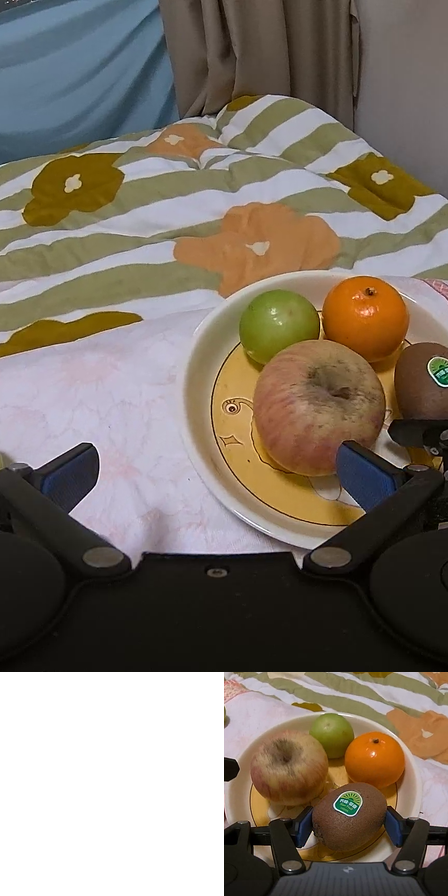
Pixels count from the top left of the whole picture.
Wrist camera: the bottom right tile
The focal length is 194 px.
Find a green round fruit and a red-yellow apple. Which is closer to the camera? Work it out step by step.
Green round fruit: at (332, 734), depth ≈ 20.7 cm
Red-yellow apple: at (289, 766), depth ≈ 15.3 cm
Compare the depths: 15.3 < 20.7
Closer to the camera: red-yellow apple
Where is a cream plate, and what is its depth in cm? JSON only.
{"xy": [412, 781], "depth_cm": 18.7}
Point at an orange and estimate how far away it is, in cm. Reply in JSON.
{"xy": [374, 758], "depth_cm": 18.1}
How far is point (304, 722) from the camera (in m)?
0.249
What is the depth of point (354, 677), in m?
0.764
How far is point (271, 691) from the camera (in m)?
0.754
